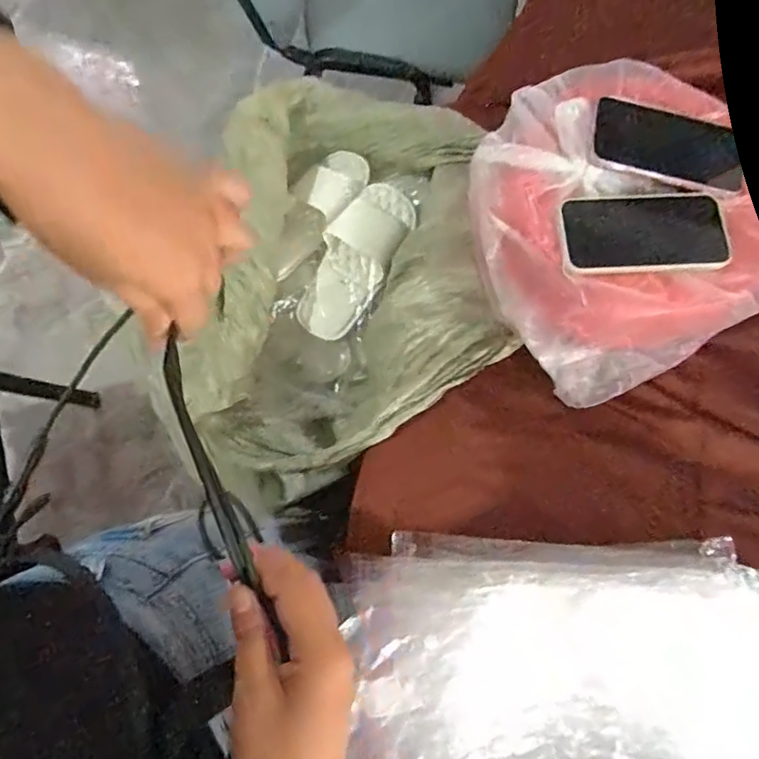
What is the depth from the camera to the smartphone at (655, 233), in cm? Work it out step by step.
Edges: (563, 238), (726, 230)
True size across the view ≈ 15.9 cm
Apparent size = √((726 − 563)² + (238 − 230)²) = 163 px
Focal length ≈ 540 px
Distance = focal length × true size / apparent size = 540 × 15.9 / 163 = 52.7 cm
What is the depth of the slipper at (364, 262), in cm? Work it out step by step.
Edges: (394, 186), (312, 335)
True size across the view ≈ 24.3 cm
Apparent size = √((394 − 312)² + (335 − 186)²) = 170 px
Distance = focal length × true size / apparent size = 540 × 24.3 / 170 = 77.2 cm
